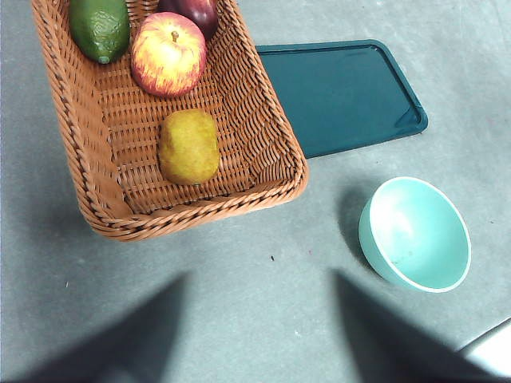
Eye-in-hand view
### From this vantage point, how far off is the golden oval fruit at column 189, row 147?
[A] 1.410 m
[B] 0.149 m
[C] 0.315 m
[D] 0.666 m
C

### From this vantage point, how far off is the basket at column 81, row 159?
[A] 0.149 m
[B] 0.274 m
B

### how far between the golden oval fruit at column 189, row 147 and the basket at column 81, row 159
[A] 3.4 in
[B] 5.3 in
A

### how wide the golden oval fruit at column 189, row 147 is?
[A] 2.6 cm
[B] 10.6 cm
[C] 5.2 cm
C

